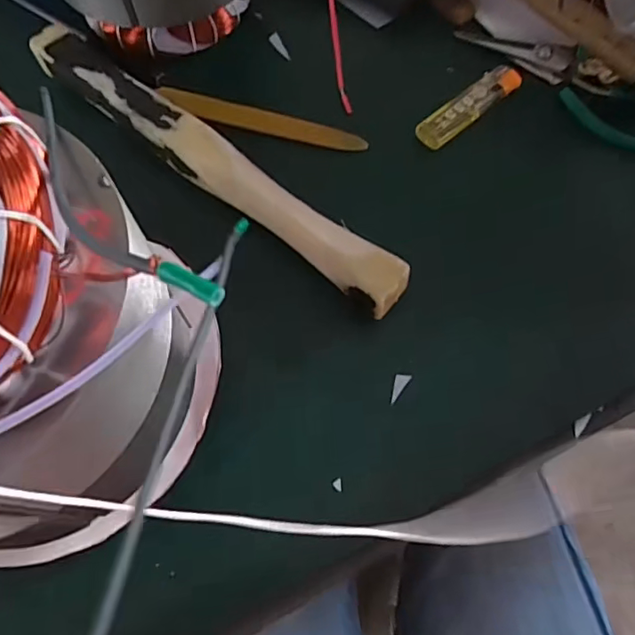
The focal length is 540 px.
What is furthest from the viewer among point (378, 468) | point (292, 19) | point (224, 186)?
point (292, 19)

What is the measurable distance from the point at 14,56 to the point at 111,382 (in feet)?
1.195

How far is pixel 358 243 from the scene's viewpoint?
32.2cm

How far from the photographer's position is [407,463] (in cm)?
29.7

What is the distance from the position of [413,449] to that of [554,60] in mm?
306

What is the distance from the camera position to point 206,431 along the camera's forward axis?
0.968 ft

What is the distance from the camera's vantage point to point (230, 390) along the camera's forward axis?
0.997ft

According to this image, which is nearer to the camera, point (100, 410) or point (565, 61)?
point (100, 410)

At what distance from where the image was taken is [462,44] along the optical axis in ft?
1.373

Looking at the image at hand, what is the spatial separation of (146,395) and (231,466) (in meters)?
0.095

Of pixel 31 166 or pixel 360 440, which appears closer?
pixel 31 166

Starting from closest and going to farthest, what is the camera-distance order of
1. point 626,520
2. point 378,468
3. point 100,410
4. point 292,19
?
point 100,410
point 378,468
point 292,19
point 626,520

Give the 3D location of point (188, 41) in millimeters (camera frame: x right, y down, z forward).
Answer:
(-99, -212, 416)

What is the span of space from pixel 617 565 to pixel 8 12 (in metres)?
1.270

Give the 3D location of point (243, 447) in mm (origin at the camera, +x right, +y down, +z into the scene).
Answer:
(-41, 71, 296)

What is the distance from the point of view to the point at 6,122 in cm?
15.6

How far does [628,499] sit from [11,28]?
46.81 inches

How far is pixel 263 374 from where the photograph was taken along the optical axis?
31.1 centimetres

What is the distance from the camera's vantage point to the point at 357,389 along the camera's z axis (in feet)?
1.031

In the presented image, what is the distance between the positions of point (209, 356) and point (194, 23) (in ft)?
0.861

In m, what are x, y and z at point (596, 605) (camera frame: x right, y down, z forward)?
(0.244, 0.252, 0.476)

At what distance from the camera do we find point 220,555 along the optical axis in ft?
0.916

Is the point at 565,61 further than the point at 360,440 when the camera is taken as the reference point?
Yes
